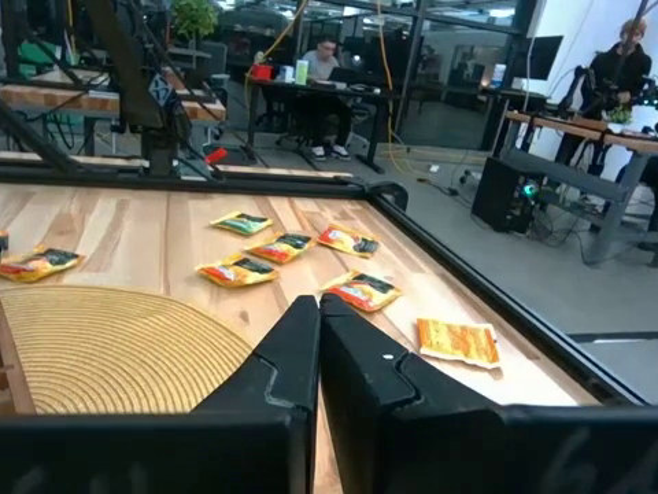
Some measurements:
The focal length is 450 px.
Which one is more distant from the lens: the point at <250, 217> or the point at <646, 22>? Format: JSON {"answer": "point at <646, 22>"}
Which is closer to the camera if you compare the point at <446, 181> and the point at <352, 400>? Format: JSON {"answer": "point at <352, 400>"}
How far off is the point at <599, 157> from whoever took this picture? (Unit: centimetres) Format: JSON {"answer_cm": 312}
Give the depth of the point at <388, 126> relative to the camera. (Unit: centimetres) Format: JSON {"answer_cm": 454}
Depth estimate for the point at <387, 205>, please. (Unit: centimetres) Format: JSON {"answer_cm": 77}
